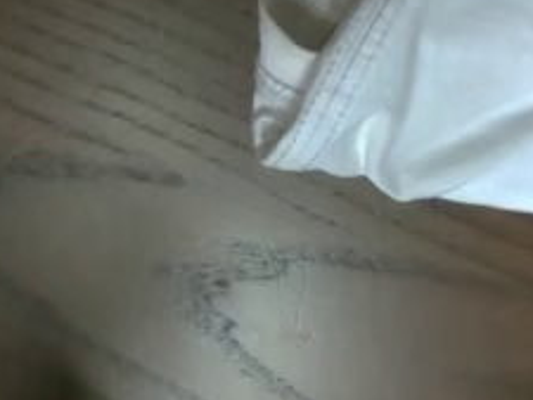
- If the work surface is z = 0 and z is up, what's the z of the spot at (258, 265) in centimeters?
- It's 0.0 cm up.
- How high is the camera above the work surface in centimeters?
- It's 21.3 cm up.
